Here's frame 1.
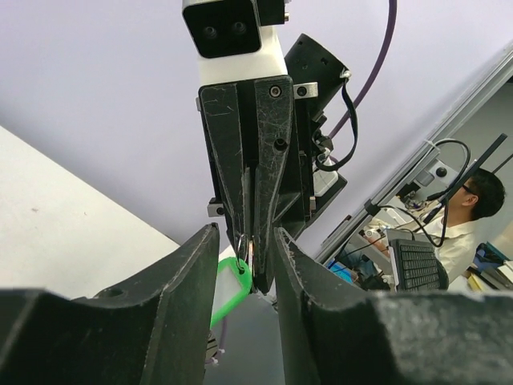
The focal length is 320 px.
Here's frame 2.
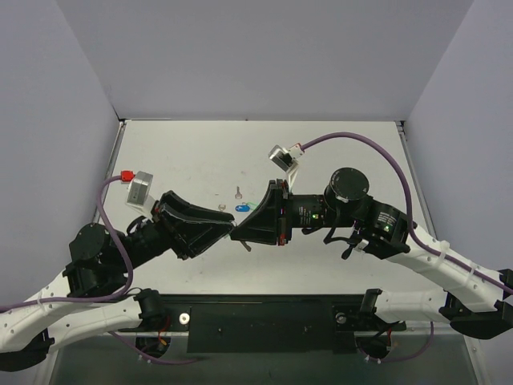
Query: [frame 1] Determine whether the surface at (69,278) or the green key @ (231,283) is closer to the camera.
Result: green key @ (231,283)
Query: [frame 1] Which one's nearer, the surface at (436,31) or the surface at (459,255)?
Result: surface at (436,31)
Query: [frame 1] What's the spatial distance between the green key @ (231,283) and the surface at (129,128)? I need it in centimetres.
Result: 77.2
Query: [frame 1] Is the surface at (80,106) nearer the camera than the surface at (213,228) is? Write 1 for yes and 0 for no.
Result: 0
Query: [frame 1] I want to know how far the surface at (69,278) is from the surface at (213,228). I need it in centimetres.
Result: 57.6
